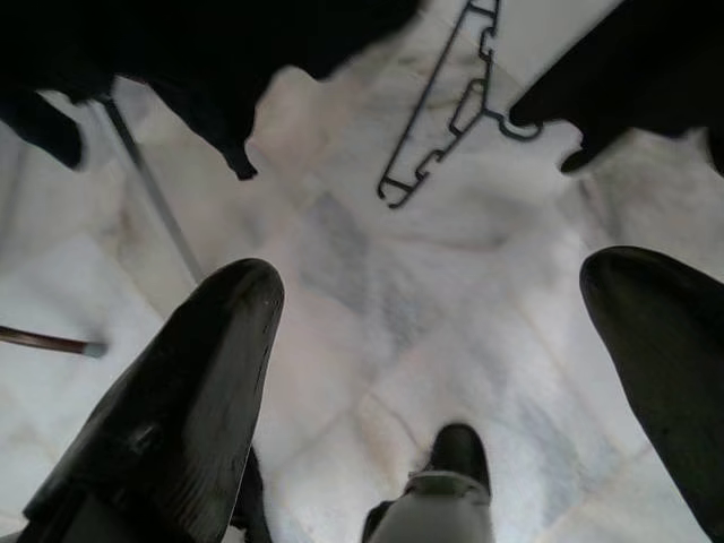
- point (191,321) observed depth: 0.071 metres
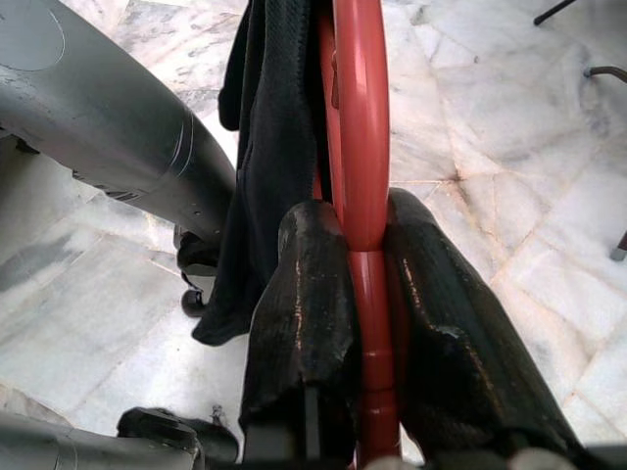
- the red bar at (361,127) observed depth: 0.067 metres
